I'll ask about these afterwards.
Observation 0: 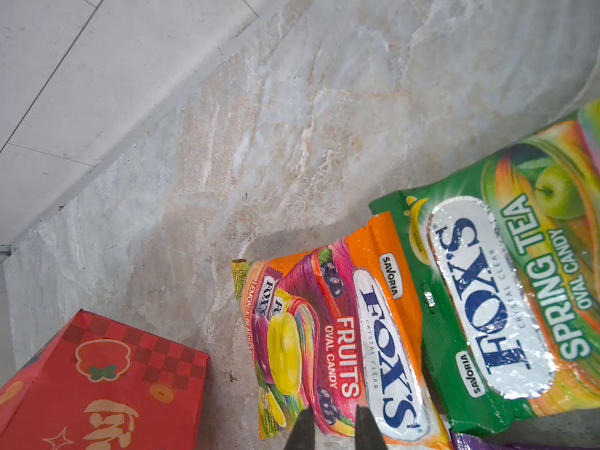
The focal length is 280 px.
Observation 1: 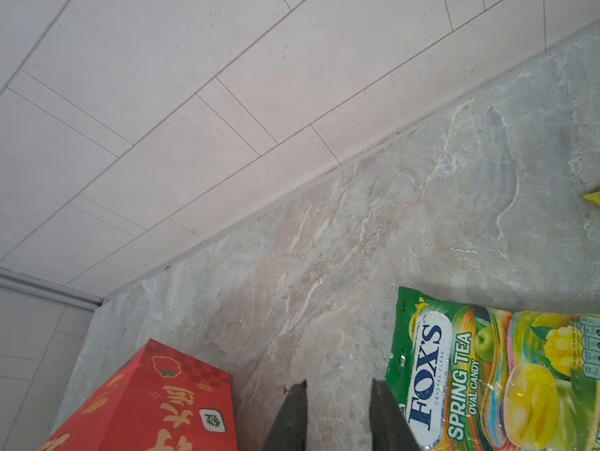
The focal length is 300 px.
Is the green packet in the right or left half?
right
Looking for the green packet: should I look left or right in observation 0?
right
